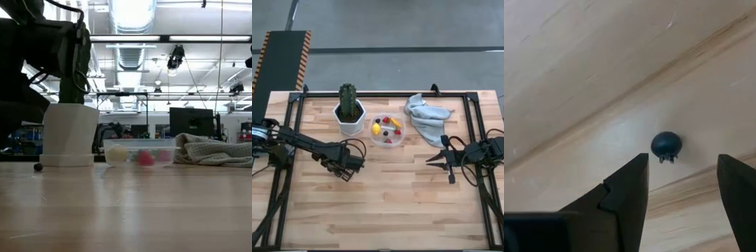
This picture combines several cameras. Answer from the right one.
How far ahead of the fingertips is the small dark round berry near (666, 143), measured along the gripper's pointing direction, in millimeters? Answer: About 14 mm.
